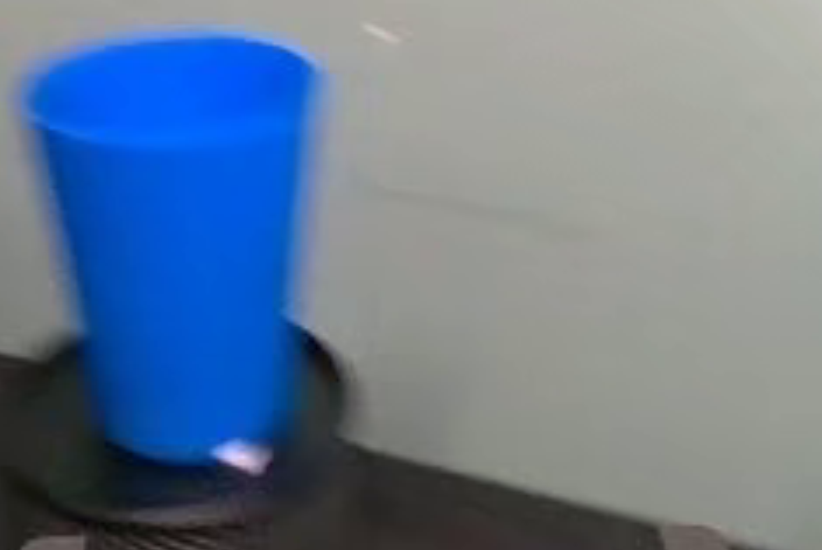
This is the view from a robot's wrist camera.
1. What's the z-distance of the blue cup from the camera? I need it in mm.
294
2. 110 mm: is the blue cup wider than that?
No
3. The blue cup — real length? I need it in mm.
96
